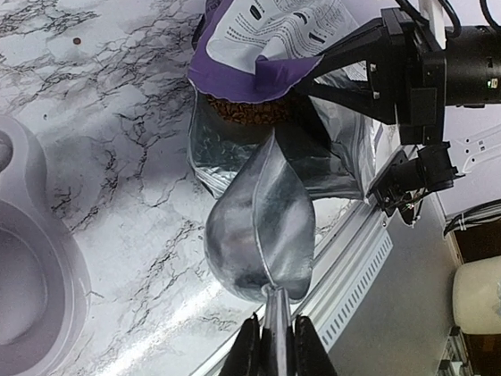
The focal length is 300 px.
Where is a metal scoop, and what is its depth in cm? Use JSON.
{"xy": [260, 227], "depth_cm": 10.7}
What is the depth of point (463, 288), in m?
0.640
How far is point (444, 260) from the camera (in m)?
0.681
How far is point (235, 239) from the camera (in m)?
0.108
